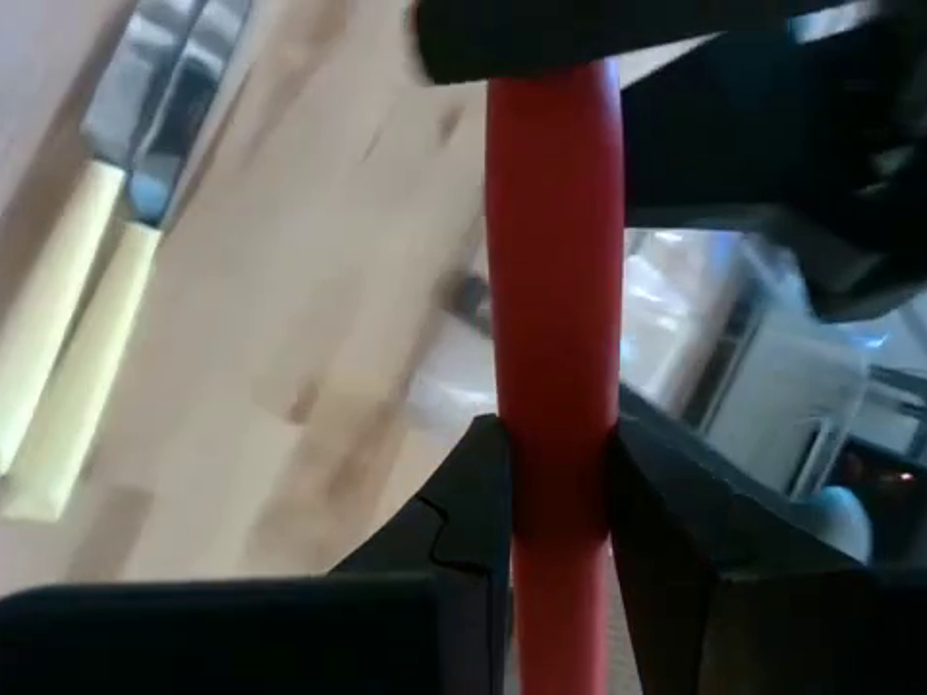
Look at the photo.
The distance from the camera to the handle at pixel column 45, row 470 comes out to 21.6 centimeters.
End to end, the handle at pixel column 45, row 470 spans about 10.9 centimeters.
